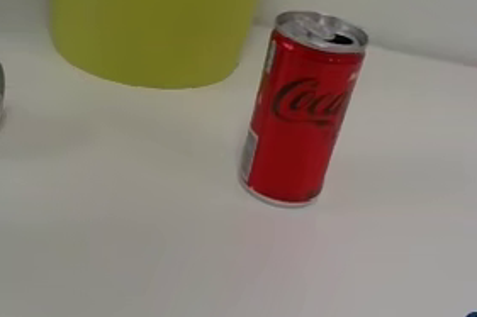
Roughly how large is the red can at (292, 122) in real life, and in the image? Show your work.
Actual span ≈ 11.1 cm
Edge pixels: (267, 199), (328, 15)
Apparent span = sqrt((328 - 267)^2 + (199 - 15)^2) = 194 px
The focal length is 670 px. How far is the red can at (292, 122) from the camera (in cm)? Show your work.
Distance from the camera = focal length * actual span / apparent span = 670 * 11.1 / 194 = 38.3 cm
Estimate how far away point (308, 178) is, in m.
0.39
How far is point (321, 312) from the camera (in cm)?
32.5
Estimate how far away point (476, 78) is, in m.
0.63
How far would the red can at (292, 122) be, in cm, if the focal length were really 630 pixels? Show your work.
Distance from the camera = focal length * actual span / apparent span = 630 * 11.1 / 194 = 36.0 cm
